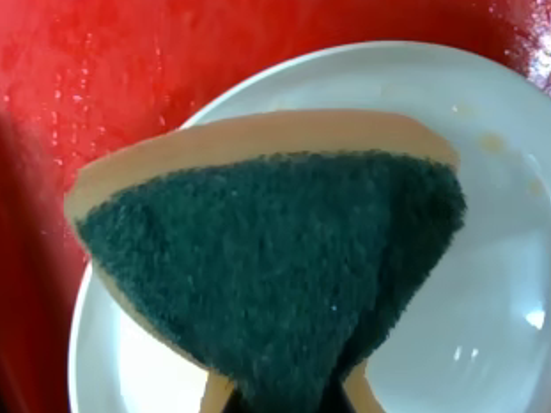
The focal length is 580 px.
Operator: Need the camera-distance difference: the spot at pixel <156, 112> minus the spot at pixel <417, 243>. (in cm)
Robot: 8.7
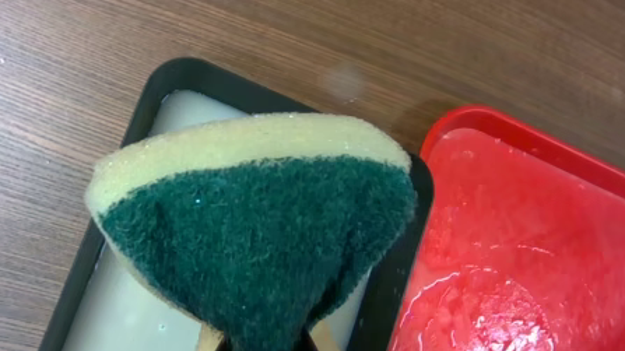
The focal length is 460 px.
Operator: Need the camera-distance difference: the spot at pixel <566, 330> minus the spot at pixel <62, 344>. (in cm)
Robot: 11.5
